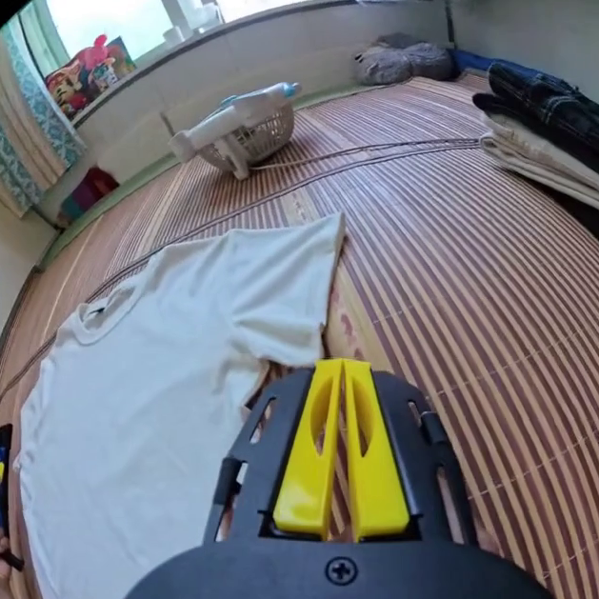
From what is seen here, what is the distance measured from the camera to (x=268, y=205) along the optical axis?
0.491 metres

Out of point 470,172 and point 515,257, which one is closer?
point 515,257

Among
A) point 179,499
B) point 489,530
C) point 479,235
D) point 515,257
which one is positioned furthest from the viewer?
point 479,235

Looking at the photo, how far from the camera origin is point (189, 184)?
0.813 m

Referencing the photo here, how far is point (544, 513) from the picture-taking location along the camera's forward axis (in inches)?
3.76

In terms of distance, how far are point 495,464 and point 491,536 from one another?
0.057 metres

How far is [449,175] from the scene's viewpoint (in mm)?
386

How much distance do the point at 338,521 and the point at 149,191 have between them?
1205mm

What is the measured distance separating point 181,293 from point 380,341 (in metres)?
0.299

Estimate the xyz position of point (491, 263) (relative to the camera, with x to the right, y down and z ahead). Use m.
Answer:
(0.207, -0.052, 0.250)

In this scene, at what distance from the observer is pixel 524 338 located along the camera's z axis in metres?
0.186

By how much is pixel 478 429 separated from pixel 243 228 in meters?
0.442

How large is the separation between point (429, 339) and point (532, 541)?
0.195 metres

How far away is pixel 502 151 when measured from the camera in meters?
0.347

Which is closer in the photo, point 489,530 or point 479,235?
point 489,530

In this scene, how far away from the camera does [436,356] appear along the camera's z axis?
8.20 inches

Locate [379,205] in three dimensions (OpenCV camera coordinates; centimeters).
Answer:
(11.0, -14.1, 37.4)

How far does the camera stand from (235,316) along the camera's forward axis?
31.1 centimetres

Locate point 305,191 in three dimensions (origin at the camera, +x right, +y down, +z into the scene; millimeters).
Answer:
(6, -193, 473)

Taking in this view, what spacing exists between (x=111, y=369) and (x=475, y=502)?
1.573ft

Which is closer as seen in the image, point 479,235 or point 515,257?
point 515,257

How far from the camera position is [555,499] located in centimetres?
9.8

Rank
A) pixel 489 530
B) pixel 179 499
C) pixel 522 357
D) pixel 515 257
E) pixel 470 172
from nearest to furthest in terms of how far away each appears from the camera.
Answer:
pixel 489 530 → pixel 522 357 → pixel 179 499 → pixel 515 257 → pixel 470 172
